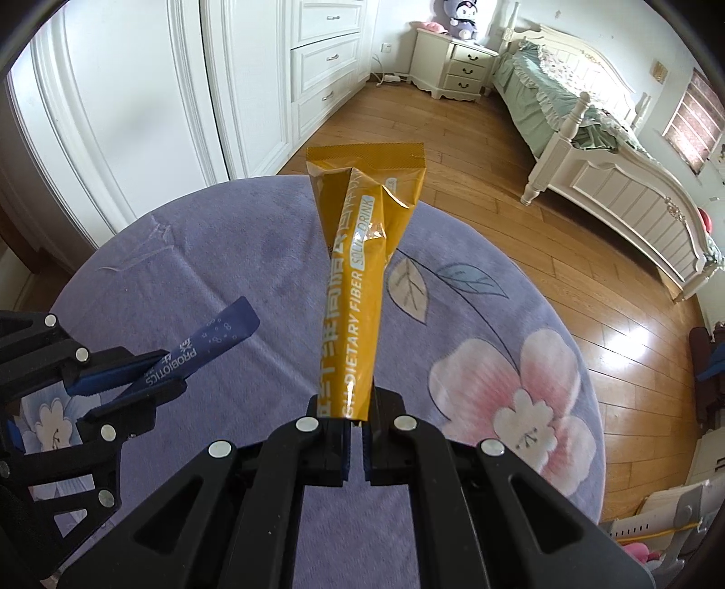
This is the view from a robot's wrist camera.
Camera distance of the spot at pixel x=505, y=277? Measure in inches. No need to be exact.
Looks like 8 inches.
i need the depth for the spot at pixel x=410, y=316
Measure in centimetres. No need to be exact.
Maybe 20 centimetres.
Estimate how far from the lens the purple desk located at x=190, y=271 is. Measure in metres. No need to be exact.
Approximately 0.20 metres.
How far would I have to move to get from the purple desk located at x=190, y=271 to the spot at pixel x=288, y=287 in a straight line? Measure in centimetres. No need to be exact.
About 8 centimetres apart.
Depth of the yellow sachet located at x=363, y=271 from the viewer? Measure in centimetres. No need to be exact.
The depth is 9 centimetres.
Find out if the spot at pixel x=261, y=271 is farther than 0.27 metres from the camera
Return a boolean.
False
